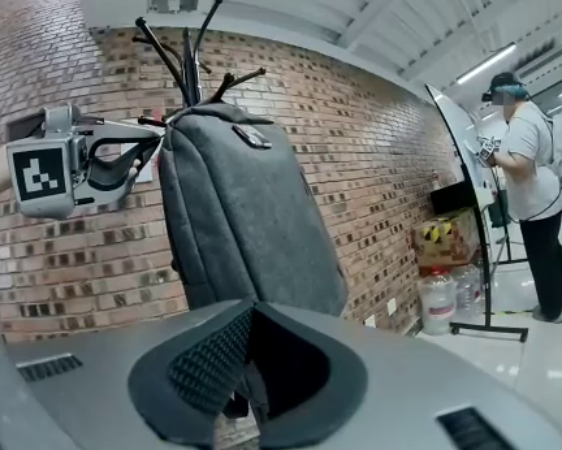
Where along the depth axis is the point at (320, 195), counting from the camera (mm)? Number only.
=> 1056
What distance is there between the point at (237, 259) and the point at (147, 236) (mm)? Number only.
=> 627
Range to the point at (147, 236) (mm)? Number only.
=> 640
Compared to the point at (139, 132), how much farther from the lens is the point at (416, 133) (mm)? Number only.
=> 1760
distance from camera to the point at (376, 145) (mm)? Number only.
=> 1430
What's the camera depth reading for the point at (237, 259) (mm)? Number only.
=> 204
